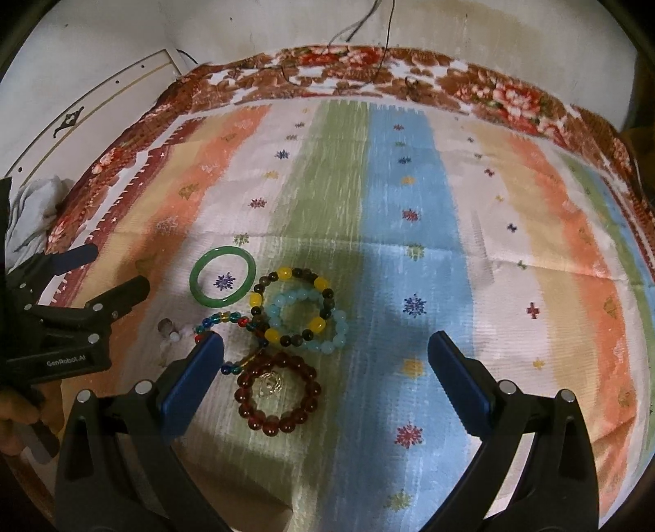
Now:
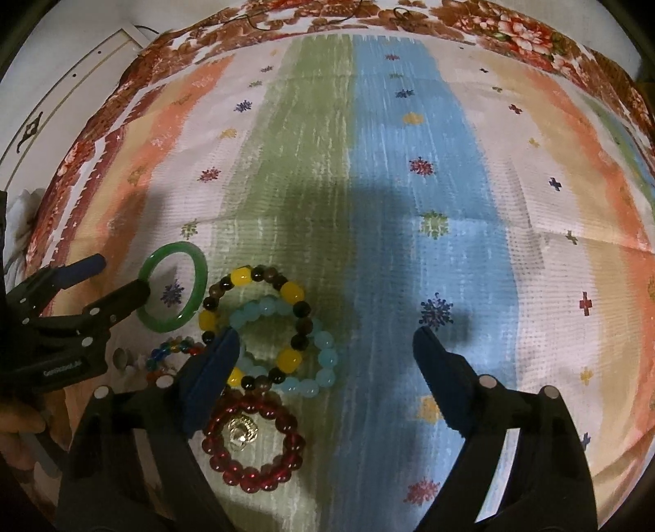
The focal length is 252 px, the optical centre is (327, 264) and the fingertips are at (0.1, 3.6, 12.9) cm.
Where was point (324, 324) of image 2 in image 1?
[341, 307]
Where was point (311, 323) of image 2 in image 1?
[333, 302]
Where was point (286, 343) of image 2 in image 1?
[314, 316]
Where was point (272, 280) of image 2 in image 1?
[307, 277]
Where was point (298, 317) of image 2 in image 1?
[325, 298]
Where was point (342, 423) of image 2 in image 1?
[349, 374]
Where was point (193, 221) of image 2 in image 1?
[244, 234]
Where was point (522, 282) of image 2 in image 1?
[476, 291]
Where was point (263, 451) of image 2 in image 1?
[285, 400]
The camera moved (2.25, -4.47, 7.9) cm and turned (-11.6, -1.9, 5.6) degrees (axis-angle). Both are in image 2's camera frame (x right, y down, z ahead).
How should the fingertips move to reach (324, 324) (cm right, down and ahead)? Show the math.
Same point in image 1: (341, 307)
Lens distortion: small
Corrected for the turn = (341, 307) rotated by (11.6, 1.9, -5.6) degrees = (351, 254)
Parallax in y = 254 - 324 = -70 px
Pixels from centre = 254 - 264 = -10 px
Depth = (focal length * move down - pixels from centre * move ahead) / parallax = (252 * (-4.47) - (-10) * 7.9) / (-70) = (-1126.44 - (-79)) / (-70) = -1047.44 / (-70) = 15.0 cm
Right of the camera = (x - centre x) * depth / focal length = (324 - 327) * 15.0 / 252 = -0.2 cm
Down from the camera = (y - centre y) * depth / focal length = (324 - 264) * 15.0 / 252 = 3.6 cm
Offset = (right, down, depth) - fingertips = (-0.2, 3.6, 15.0) - (0.1, 3.6, 12.9) = (-0.3, 0.0, 2.1) cm
If I closed now, would that point be between the fingertips? no
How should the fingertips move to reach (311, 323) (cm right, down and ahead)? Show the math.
Same point in image 1: (333, 302)
Lens distortion: small
Corrected for the turn = (333, 302) rotated by (11.6, 1.9, -5.6) degrees = (342, 250)
Parallax in y = 250 - 323 = -73 px
Pixels from centre = 250 - 264 = -14 px
Depth = (focal length * move down - pixels from centre * move ahead) / parallax = (252 * (-4.47) - (-14) * 7.9) / (-73) = (-1126.44 - (-110.6)) / (-73) = -1015.84 / (-73) = 13.9 cm
Right of the camera = (x - centre x) * depth / focal length = (311 - 327) * 13.9 / 252 = -0.9 cm
Down from the camera = (y - centre y) * depth / focal length = (323 - 264) * 13.9 / 252 = 3.3 cm
Offset = (right, down, depth) - fingertips = (-0.9, 3.3, 13.9) - (0.1, 3.6, 12.9) = (-1.0, -0.3, 1.0) cm
If I closed now, would that point be between the fingertips? maybe
